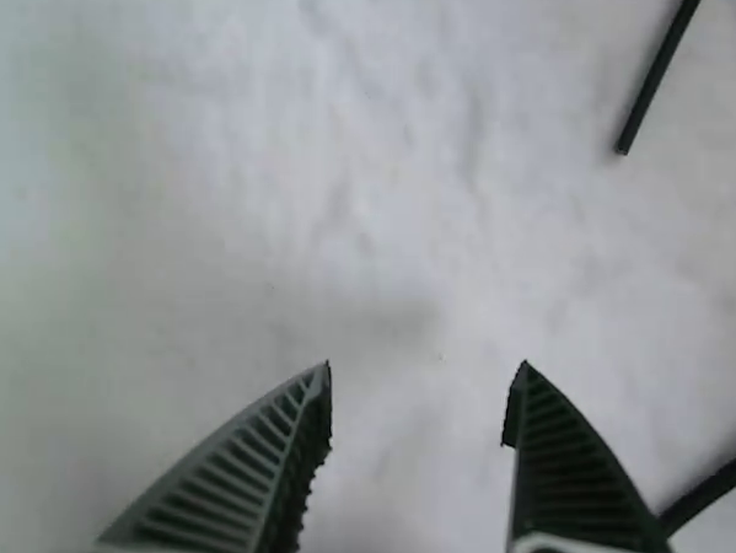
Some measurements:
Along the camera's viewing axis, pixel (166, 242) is 0.168 metres out.
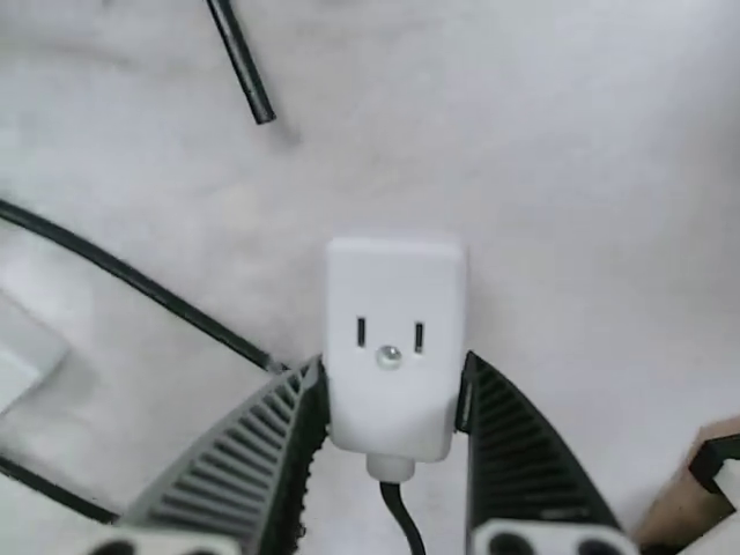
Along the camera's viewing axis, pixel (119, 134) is 0.150 metres out.
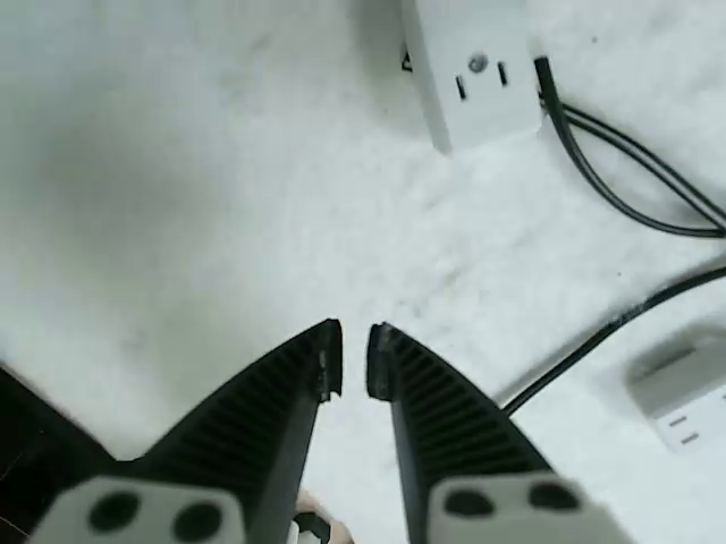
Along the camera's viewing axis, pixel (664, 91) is 0.165 metres out.
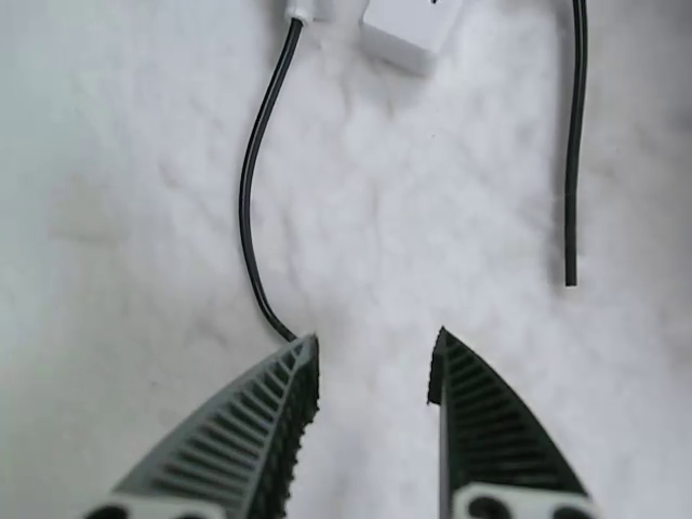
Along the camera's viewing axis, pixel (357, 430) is 0.169 metres out.
